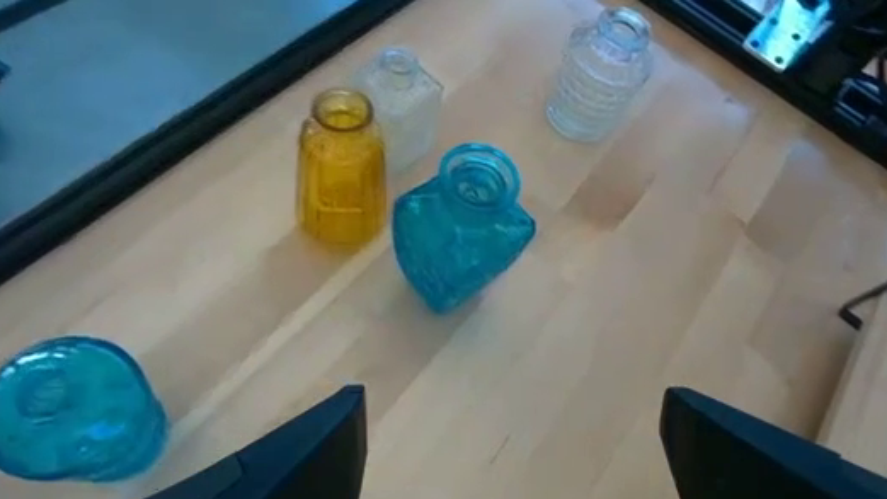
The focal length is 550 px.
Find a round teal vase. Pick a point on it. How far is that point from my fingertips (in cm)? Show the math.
Where the fingertips would meet: pixel (513, 408), depth ≈ 11.0 cm
Round teal vase: pixel (67, 409), depth ≈ 24.9 cm
Ahead = object depth − fingertip depth = 24.9 − 11.0 = 13.9 cm
Right of the fingertips ≈ -19.1 cm
Down from the fingertips ≈ 2.5 cm
Total distance = √(ahead² + right² + down²) = √(13.9² + (-19.1)² + 2.5²) = 23.8 cm
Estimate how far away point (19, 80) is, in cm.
142.8
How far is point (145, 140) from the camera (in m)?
0.395
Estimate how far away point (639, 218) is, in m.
0.484
